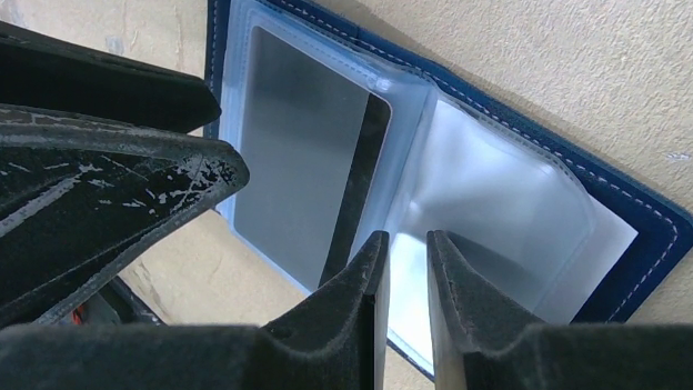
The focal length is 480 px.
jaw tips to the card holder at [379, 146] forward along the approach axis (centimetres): 1.2
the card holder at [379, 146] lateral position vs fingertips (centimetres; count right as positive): -0.8
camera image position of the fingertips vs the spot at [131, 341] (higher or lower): higher
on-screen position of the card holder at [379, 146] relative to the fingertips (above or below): above
